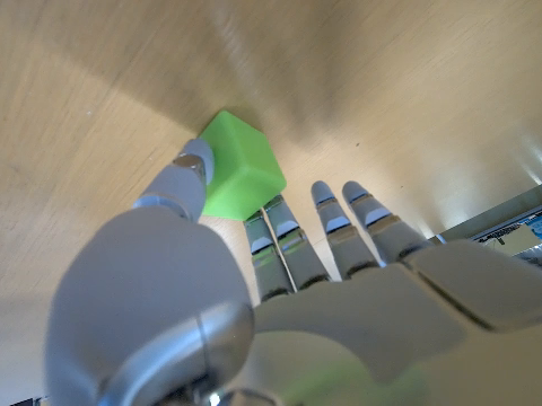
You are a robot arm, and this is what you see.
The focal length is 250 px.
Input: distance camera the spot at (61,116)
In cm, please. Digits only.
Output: 10.1
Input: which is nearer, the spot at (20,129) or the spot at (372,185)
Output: spot at (20,129)
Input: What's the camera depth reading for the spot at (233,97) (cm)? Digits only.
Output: 12.5
